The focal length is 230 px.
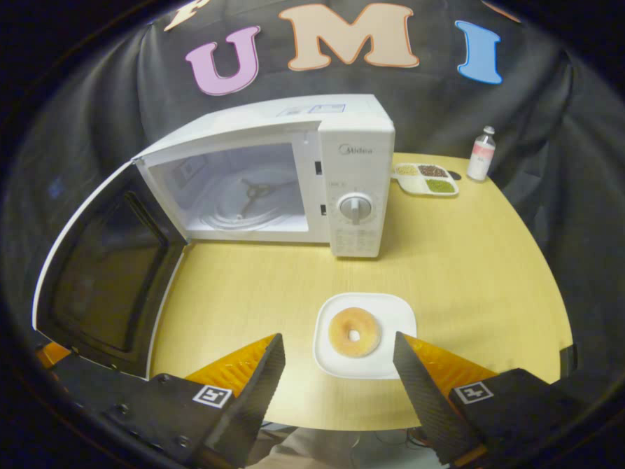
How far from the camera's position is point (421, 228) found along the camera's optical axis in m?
0.411

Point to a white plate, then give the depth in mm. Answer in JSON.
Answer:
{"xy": [397, 310], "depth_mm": 296}

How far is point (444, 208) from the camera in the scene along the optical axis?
1.447 ft

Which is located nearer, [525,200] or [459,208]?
[459,208]

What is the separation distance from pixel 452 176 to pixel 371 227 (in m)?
0.407

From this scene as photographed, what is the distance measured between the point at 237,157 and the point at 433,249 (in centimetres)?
53.7

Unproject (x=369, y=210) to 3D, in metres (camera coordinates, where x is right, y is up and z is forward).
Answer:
(0.074, 0.036, 0.283)

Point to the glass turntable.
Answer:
[246, 206]

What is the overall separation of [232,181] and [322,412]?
58.3 centimetres

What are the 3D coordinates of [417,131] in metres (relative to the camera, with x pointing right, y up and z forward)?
(0.310, 0.369, 0.566)

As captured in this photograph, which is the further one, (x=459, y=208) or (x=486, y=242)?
(x=459, y=208)

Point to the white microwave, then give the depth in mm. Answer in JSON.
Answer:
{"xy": [355, 163], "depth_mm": 237}

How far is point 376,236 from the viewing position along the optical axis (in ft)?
1.078

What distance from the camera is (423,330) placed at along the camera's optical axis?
0.884ft

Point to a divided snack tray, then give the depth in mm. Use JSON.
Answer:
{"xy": [425, 179], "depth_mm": 510}

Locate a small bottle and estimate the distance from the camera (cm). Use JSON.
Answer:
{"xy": [481, 153], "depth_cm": 42.7}

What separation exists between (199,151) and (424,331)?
0.447 metres

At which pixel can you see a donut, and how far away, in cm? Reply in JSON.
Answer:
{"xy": [354, 331], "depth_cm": 27.9}

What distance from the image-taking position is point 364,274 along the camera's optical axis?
0.360m

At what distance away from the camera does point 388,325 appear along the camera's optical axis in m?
0.282

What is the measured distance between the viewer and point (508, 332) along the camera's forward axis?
0.717 ft

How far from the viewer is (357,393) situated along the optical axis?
22.0 centimetres

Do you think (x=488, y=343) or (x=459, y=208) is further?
(x=459, y=208)
